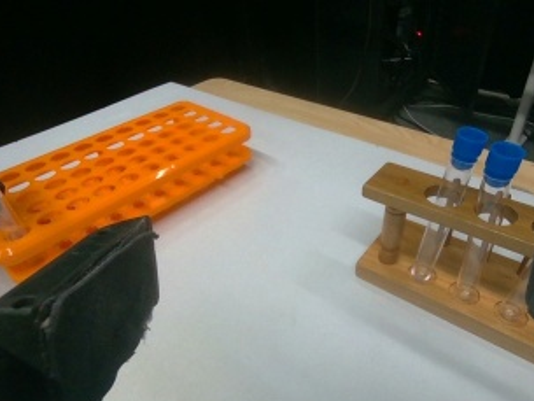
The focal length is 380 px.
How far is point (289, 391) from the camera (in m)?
0.22
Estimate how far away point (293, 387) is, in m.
0.23
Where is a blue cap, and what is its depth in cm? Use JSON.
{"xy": [508, 153], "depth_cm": 18.6}
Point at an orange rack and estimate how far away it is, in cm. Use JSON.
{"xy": [123, 174], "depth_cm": 33.3}
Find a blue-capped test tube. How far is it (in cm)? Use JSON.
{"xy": [471, 137], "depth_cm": 20.0}
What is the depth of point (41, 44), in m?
1.02
